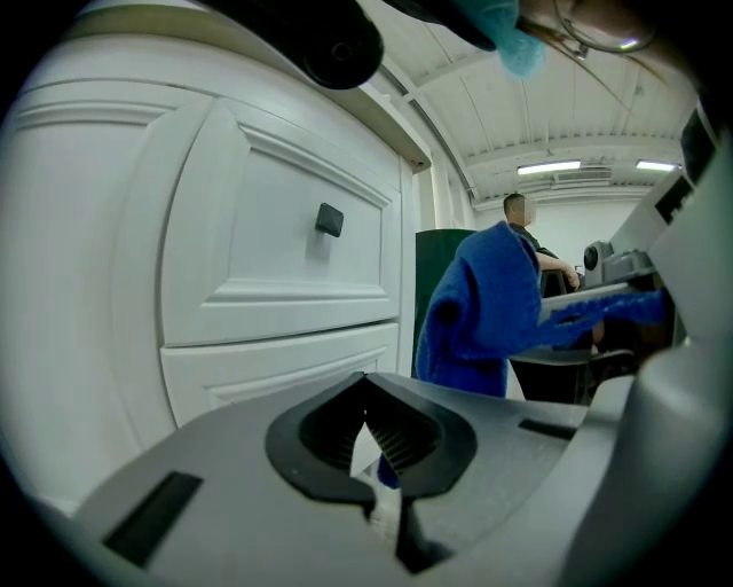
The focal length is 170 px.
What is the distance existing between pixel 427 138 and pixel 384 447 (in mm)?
3231

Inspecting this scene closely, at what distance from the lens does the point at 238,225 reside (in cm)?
12.0

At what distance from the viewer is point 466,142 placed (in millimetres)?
2228

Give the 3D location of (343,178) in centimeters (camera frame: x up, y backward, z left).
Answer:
(14.2, -19.3, 3.0)

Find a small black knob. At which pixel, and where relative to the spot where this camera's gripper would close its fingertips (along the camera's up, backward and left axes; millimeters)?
[328, 218], offset (128, -56, 47)

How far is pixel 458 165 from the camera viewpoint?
265.1 cm

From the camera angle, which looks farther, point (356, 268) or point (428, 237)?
point (428, 237)

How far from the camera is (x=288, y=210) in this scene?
0.152 meters

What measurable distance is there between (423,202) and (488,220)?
2.960 meters

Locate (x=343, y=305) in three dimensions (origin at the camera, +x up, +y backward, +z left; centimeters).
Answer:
(-1.7, -19.8, 2.7)

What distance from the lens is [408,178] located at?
0.313 metres

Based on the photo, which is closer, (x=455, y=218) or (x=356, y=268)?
(x=356, y=268)

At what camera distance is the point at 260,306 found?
0.132 m

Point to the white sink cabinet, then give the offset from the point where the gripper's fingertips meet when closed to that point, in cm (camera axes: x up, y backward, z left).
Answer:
[265, 252], offset (8.7, -2.9, 9.8)

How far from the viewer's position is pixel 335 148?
17.9 centimetres

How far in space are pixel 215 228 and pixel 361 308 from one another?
0.574 ft

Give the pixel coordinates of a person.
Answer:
(521, 224)

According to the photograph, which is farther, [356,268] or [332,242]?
[356,268]

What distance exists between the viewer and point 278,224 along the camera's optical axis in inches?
5.78

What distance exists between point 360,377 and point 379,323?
0.532 feet
